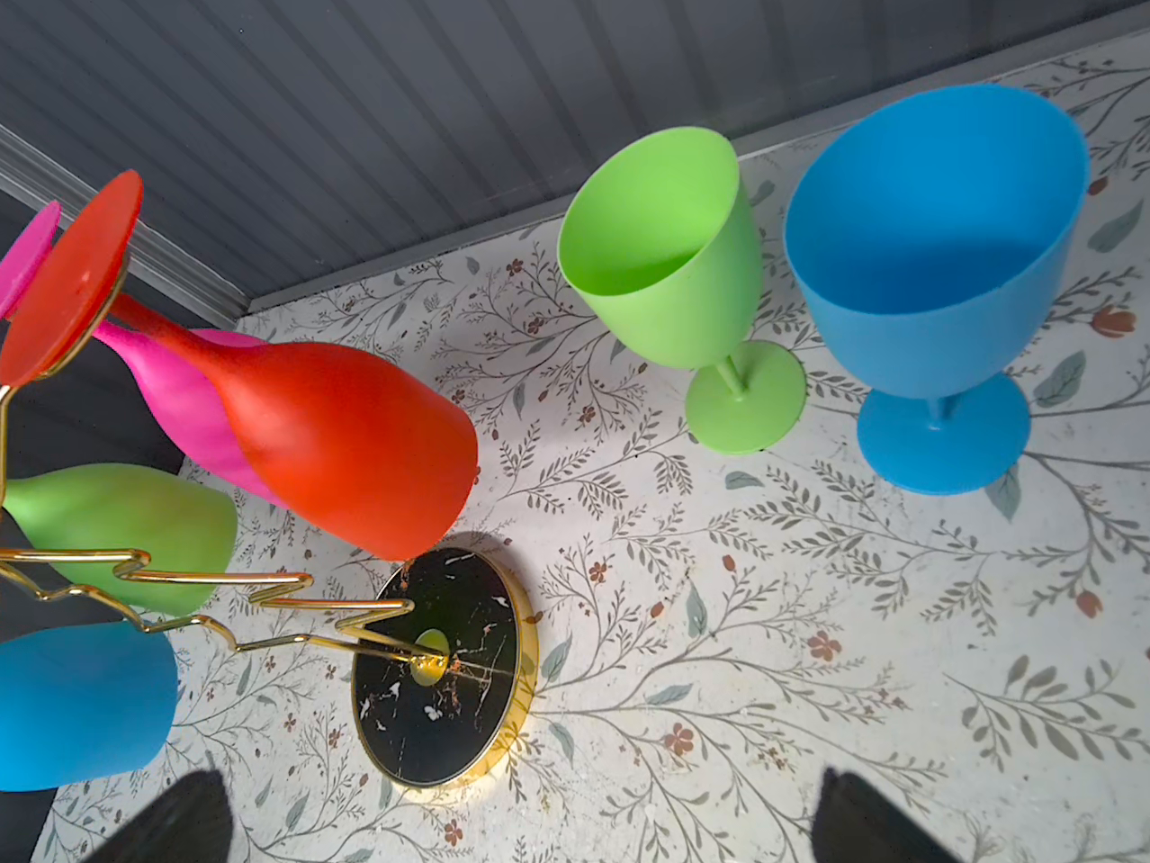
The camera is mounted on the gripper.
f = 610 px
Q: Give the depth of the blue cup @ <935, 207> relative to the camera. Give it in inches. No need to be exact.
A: I'd say 9 in.
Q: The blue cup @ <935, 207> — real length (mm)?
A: 180 mm.
